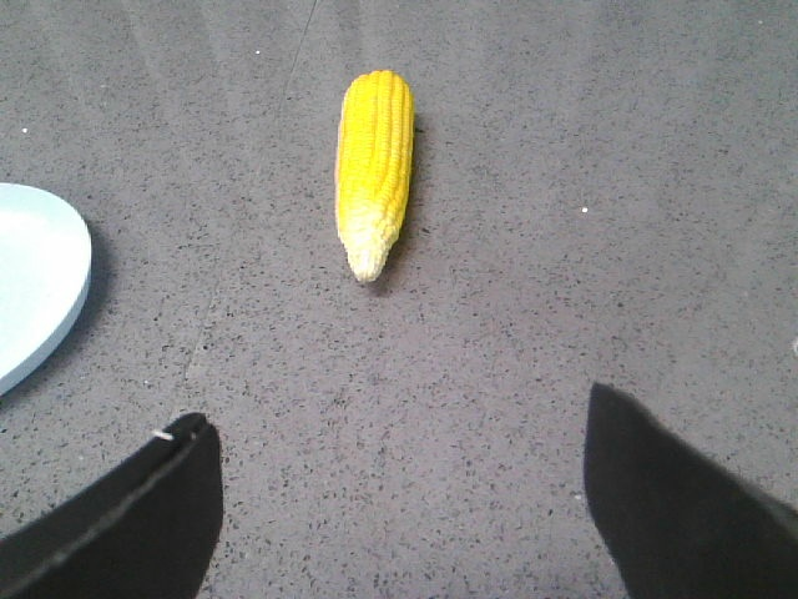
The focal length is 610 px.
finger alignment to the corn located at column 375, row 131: 1.7 centimetres to the left, 2.5 centimetres up.
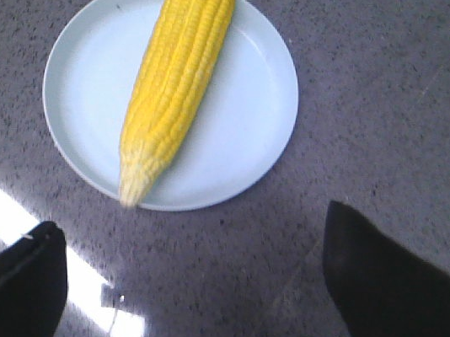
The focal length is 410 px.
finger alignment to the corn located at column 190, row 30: 0.5 centimetres to the left, 3.8 centimetres up.
